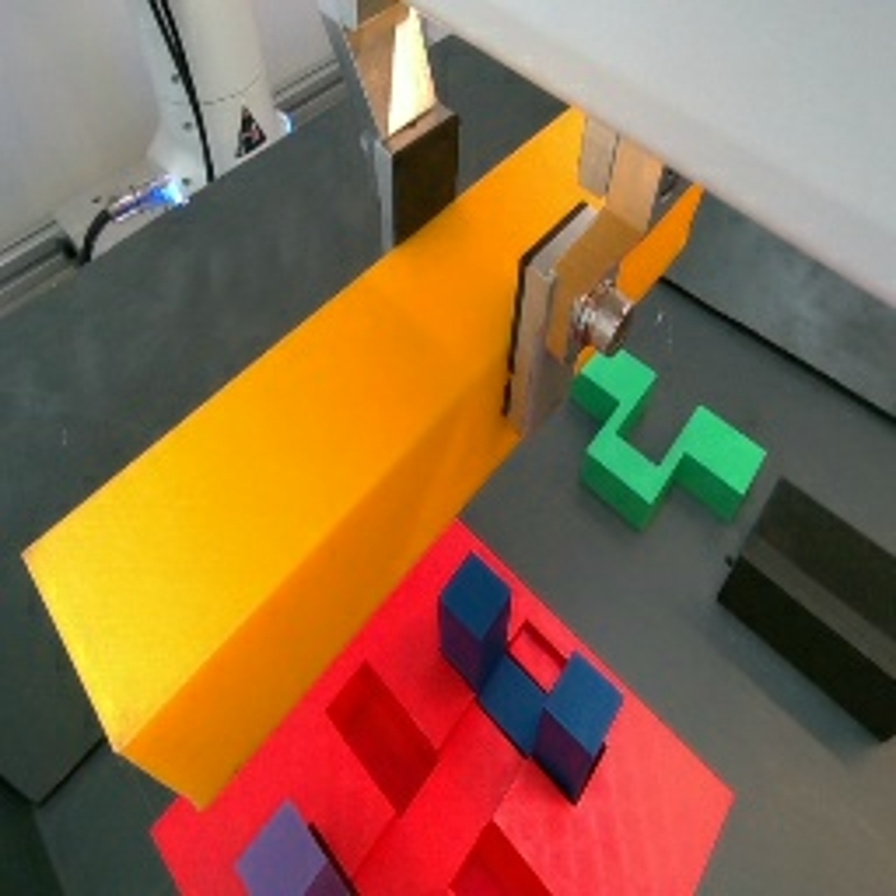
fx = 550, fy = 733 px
[request] If the purple block @ column 285, row 855 is the reference, is the long yellow-orange rectangular bar farther from the camera or closer?
[reply] closer
[request] quick depth q: does the blue block @ column 582, row 708 need to go farther from the cam or closer to the cam to get to the long yellow-orange rectangular bar?
[reply] closer
[request] Left or right: which way does the long yellow-orange rectangular bar travel to reach the blue block @ column 582, row 708 in this shot?
[reply] right
[request] Against the blue block @ column 582, row 708, is the purple block @ column 285, row 855 positioned right or left in this shot?
[reply] left
[request] Hey, in this wrist-cam shot, is the purple block @ column 285, row 855 down or up from the blue block @ column 582, row 708?
[reply] down
